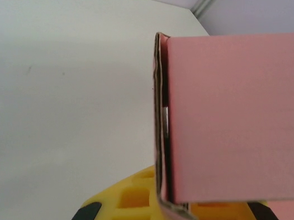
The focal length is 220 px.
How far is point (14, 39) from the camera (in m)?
0.287
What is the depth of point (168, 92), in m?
0.062
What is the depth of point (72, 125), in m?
0.266
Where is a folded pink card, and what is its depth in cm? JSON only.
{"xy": [258, 118], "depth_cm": 5.9}
